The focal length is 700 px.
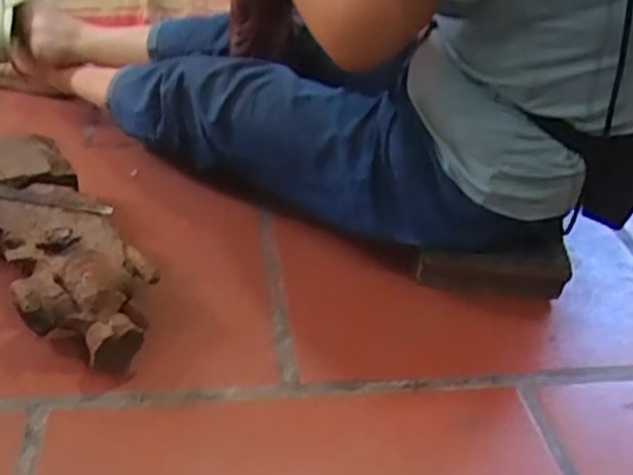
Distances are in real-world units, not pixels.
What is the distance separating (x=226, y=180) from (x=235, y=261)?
5.09 inches

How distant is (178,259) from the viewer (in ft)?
2.82

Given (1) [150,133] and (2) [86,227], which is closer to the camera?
(2) [86,227]

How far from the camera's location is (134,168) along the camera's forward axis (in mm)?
995

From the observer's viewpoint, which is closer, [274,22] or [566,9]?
[566,9]

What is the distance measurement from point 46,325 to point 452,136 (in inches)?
18.69

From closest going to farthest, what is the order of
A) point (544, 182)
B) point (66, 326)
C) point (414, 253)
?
point (66, 326) → point (544, 182) → point (414, 253)

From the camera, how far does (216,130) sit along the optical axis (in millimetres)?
859

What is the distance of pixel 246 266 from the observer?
0.86 metres

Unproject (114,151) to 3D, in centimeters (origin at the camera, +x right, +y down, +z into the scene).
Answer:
(-30.7, -13.0, 104.4)

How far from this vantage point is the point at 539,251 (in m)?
0.86

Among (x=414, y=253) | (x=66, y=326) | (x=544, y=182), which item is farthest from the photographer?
(x=414, y=253)

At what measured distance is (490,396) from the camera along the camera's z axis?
2.522 ft

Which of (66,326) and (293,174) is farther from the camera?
(293,174)

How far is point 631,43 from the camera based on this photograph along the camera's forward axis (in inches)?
29.21

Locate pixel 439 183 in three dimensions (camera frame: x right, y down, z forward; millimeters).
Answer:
(135, -60, 776)

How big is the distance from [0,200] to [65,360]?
20.1cm

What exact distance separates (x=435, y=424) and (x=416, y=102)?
34.5 cm

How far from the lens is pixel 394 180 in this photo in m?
0.78

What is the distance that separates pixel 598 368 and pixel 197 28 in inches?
26.64

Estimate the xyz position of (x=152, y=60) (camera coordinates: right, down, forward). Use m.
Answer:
(-0.241, -0.261, 1.016)

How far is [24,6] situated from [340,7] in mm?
598

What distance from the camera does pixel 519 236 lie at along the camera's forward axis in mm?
834
